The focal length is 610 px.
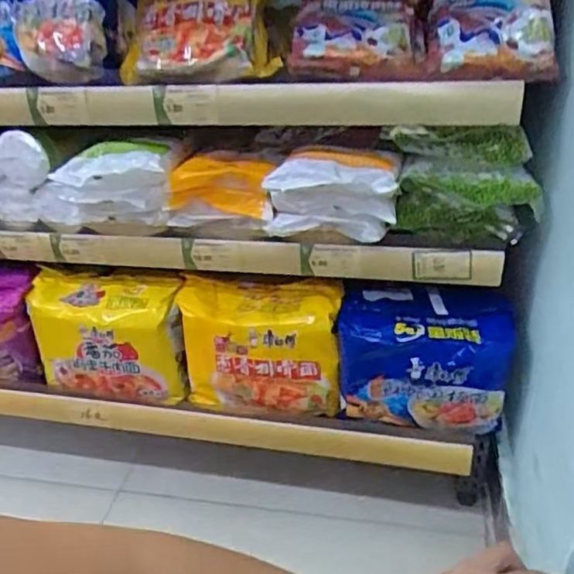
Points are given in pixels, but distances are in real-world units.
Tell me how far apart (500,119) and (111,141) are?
15.85 inches

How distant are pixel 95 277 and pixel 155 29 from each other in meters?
0.332

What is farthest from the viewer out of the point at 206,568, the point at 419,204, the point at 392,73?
the point at 419,204

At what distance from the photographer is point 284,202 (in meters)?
0.656

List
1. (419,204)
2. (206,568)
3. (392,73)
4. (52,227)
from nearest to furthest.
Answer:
(206,568), (392,73), (419,204), (52,227)

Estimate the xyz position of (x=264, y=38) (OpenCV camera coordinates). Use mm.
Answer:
(-24, -269, 657)

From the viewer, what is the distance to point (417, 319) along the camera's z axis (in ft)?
2.321

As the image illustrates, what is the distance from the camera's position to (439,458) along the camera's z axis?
732 mm

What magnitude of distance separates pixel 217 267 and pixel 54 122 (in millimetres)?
240

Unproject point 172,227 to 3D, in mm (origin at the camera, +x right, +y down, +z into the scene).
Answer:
(-131, -69, 696)

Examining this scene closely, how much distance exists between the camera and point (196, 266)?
0.738 m

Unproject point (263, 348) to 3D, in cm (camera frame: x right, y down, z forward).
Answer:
(-2.8, 7.3, 72.5)

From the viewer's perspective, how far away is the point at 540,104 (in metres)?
0.583

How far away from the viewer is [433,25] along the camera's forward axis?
618 mm

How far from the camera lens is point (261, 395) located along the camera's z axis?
0.756 meters

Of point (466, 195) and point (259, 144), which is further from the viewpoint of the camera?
point (259, 144)

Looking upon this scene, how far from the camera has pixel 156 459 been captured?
90.5 cm

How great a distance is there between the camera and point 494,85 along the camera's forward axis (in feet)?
1.846

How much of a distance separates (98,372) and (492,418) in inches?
19.37

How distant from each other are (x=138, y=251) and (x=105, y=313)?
9.4 centimetres

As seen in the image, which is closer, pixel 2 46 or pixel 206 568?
pixel 206 568

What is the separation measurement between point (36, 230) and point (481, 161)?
521 millimetres

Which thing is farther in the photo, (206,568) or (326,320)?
(326,320)
